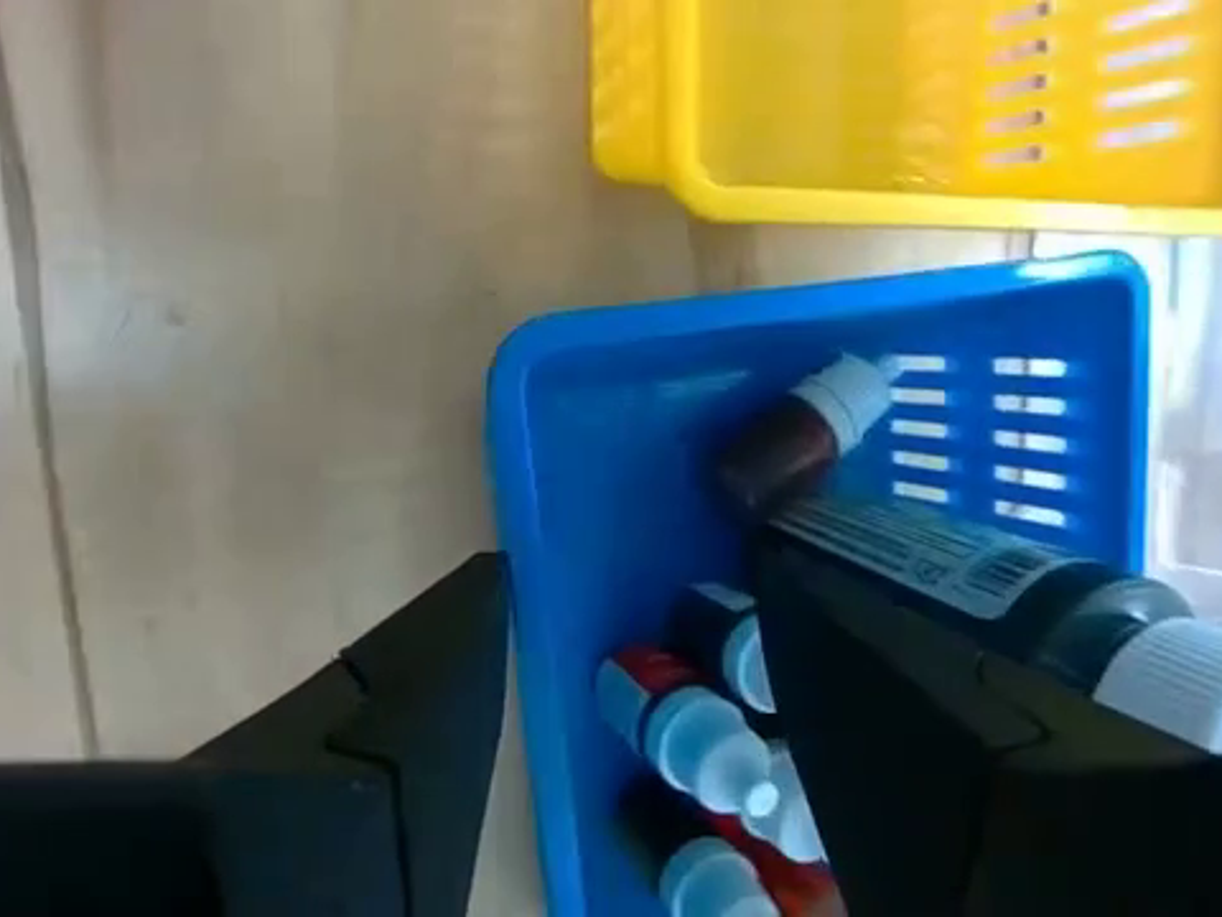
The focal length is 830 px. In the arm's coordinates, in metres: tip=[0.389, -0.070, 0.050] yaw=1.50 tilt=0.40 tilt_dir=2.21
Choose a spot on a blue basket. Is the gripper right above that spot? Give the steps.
Blue basket: at (604, 436)
Going straight down, the gripper lands at: (537, 522)
Offset right in the image ~ 0.014 m
Offset up in the image ~ 0.016 m
Image right, in the arm's axes = (cos(yaw), sin(yaw)) = (cos(1.50), sin(1.50)) = (0.071, 0.997)
Image up, in the arm's axes = (-sin(yaw), cos(yaw)) = (-0.997, 0.071)
Move = offset right * image right + offset up * image up = 0.014 * (0.071, 0.997) + 0.016 * (-0.997, 0.071) = (-0.015, 0.015) m
New position = tip + move = (0.389, -0.070) + (-0.015, 0.015) = (0.374, -0.055) m
Length of the move = sqrt((-0.015)**2 + 0.015**2) = 0.021 m
Lined up (within 0.02 m)? 0.021 >= 0.02, so no
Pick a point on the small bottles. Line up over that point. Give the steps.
Small bottles: at (958, 574)
Going straight down, the gripper lands at: (537, 522)
Offset right in the image ~ 0.053 m
Offset up in the image ~ -0.002 m
Image right, in the arm's axes = (cos(yaw), sin(yaw)) = (cos(1.50), sin(1.50)) = (0.071, 0.997)
Image up, in the arm's axes = (-sin(yaw), cos(yaw)) = (-0.997, 0.071)
Move = offset right * image right + offset up * image up = 0.053 * (0.071, 0.997) + (-0.002) * (-0.997, 0.071) = (0.006, 0.053) m
New position = tip + move = (0.389, -0.070) + (0.006, 0.053) = (0.395, -0.017) m
Length of the move = sqrt(0.006**2 + 0.053**2) = 0.053 m
Lined up already (within 0.02 m)? 0.053 >= 0.02, so no
